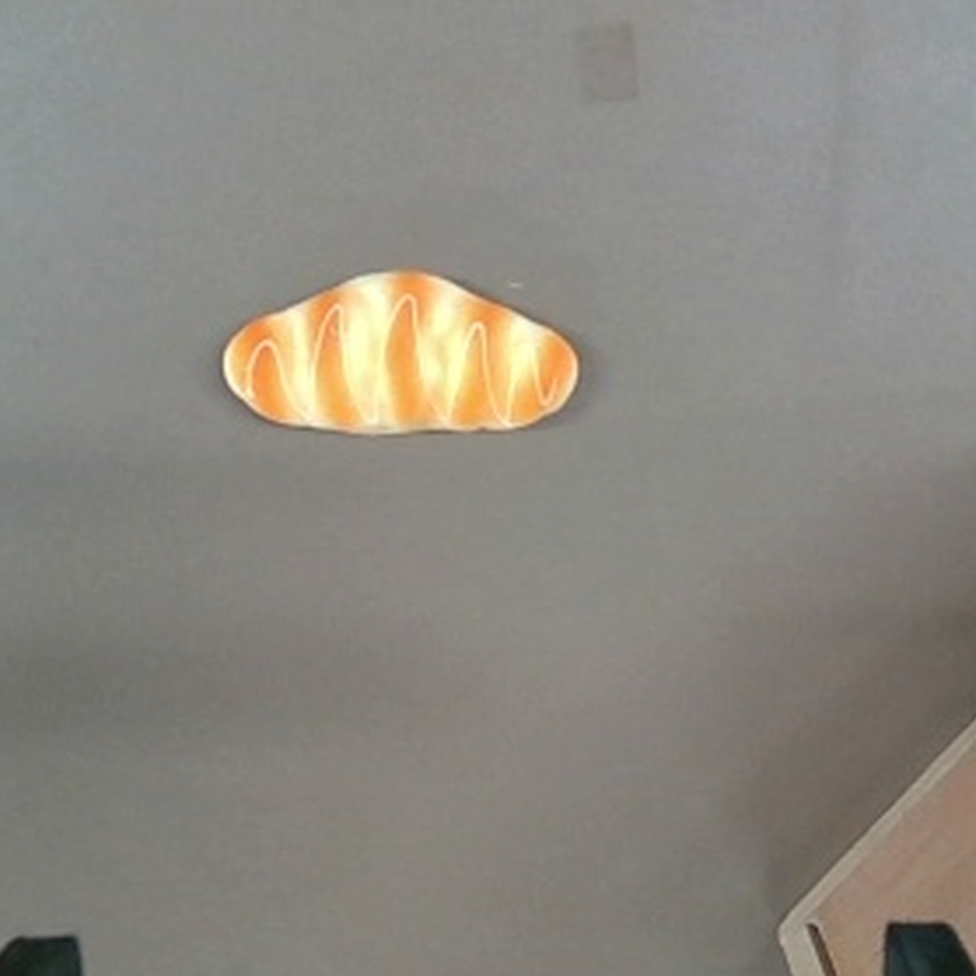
What's your best estimate of how long the small orange striped bread roll is?
A: 35 millimeters B: 131 millimeters C: 18 millimeters D: 68 millimeters
Answer: B
How wide is the small orange striped bread roll, so I know how far to open the claw?
A: 60 millimeters B: 99 millimeters
Answer: A
I want to know how far the small orange striped bread roll is from the camera.
A: 1685 millimeters B: 919 millimeters C: 3088 millimeters D: 502 millimeters
Answer: D
